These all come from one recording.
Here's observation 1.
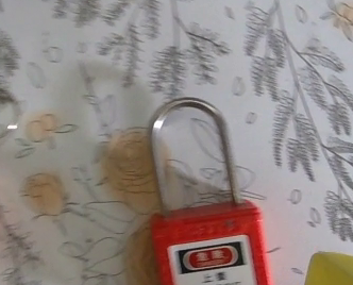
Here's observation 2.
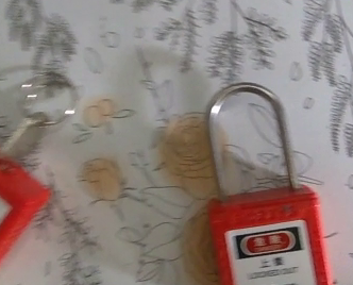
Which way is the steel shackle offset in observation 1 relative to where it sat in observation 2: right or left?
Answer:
left
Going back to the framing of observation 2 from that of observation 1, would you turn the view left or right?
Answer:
left
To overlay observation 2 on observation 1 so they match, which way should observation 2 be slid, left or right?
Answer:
left
